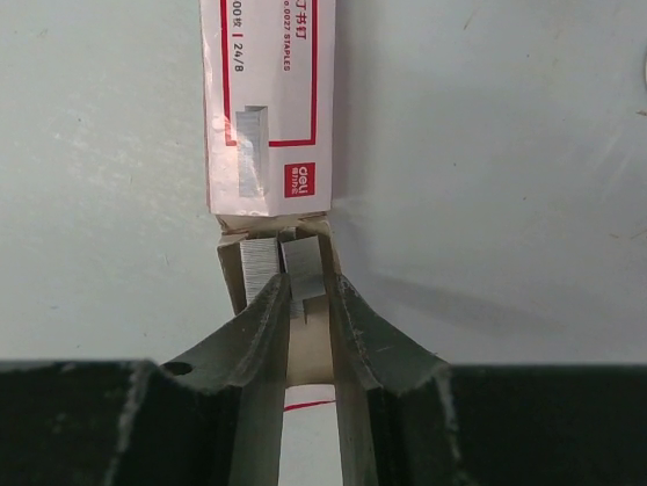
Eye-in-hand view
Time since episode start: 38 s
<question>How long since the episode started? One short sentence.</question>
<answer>It's been 38 s since the episode started.</answer>
<question>Let me know how far beyond pixel (53,289) pixel (309,469) sits along the viewing direction. A rough figure will do. Answer in a sentence.</question>
<answer>Along the optical axis, pixel (309,469) is offset behind pixel (53,289) by 27 millimeters.</answer>
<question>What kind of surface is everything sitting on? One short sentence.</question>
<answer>It's a plain, light grey surface with a few small marks on it.</answer>
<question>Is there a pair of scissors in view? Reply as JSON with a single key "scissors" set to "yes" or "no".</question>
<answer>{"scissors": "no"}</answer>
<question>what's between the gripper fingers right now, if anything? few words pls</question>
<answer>a strip of silver staples</answer>
